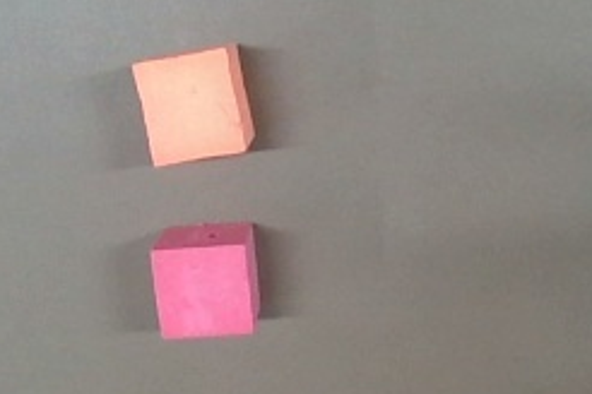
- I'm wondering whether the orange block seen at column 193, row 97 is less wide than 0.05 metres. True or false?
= false
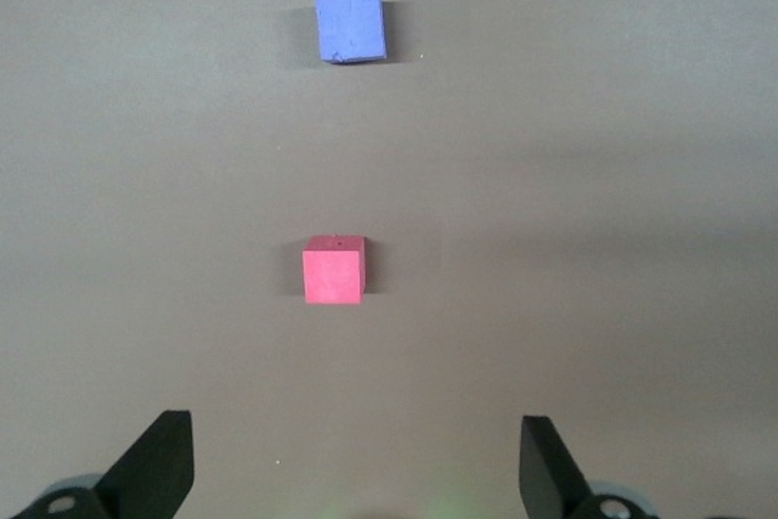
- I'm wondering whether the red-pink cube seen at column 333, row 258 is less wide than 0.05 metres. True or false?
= false
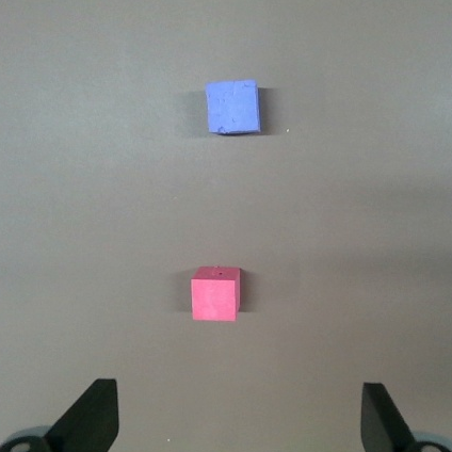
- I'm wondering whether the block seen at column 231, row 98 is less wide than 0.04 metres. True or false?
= false
